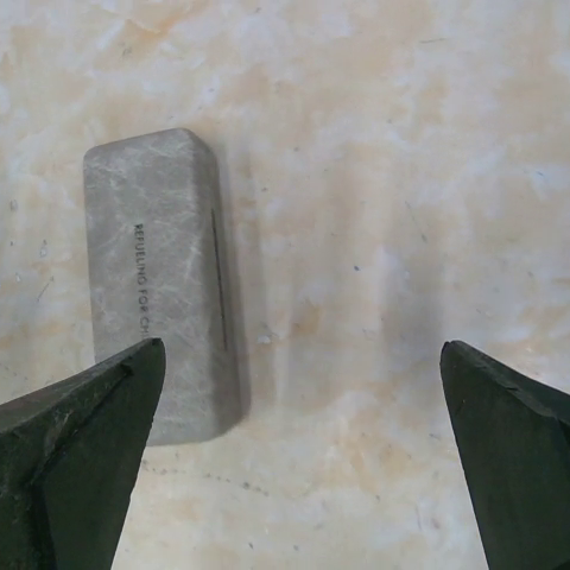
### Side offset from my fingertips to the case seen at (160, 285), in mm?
73 millimetres to the left

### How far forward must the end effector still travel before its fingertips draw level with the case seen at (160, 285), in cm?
7.0 centimetres

